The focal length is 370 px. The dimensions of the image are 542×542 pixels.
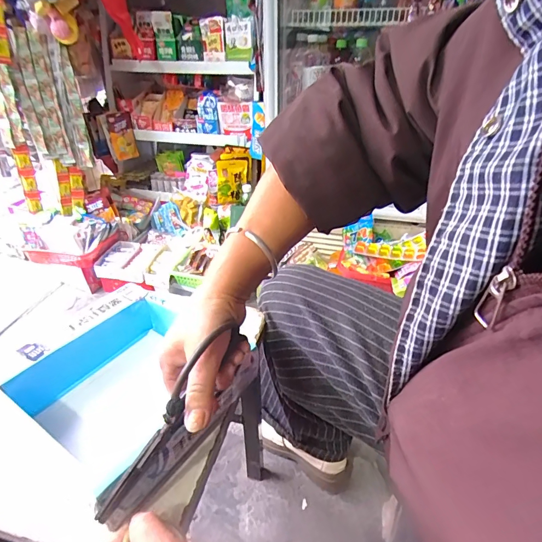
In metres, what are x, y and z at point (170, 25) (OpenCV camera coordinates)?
(-0.339, -0.828, 1.255)

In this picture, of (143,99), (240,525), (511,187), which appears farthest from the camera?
(143,99)

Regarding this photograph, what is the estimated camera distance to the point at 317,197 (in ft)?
1.07

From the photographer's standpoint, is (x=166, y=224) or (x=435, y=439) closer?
(x=435, y=439)

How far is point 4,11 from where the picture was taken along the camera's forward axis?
97.0 cm

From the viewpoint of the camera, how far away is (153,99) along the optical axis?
4.782ft

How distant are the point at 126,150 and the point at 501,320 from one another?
4.775ft

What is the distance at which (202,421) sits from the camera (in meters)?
0.28

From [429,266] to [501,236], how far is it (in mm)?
42

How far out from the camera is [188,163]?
4.852 feet

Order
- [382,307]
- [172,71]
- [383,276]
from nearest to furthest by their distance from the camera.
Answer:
[382,307] < [383,276] < [172,71]

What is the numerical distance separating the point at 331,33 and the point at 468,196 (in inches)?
40.69

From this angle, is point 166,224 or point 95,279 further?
point 166,224

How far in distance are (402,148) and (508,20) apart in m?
0.11

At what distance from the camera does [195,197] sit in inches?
58.47

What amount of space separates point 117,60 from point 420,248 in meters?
1.21

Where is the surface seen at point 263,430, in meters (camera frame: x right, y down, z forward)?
(-0.017, 0.339, 0.790)

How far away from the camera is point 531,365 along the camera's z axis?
160mm

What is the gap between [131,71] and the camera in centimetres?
138.7

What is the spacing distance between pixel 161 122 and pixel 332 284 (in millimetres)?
1205

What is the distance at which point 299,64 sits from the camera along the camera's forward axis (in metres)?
1.10

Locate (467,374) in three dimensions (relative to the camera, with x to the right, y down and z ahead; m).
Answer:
(0.098, 0.051, 0.184)

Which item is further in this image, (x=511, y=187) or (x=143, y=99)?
(x=143, y=99)
